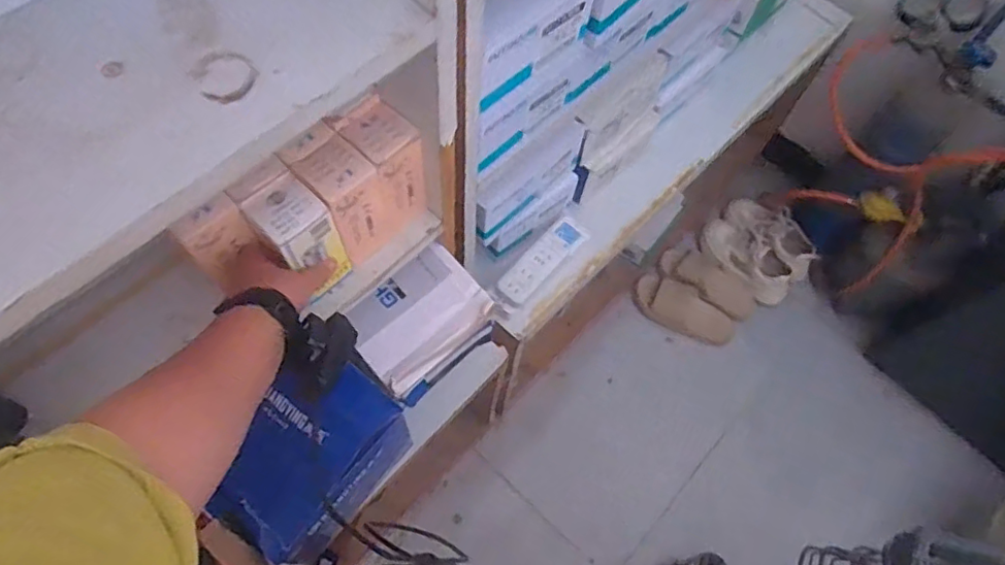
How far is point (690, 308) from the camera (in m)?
1.41
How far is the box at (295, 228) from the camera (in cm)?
56.4
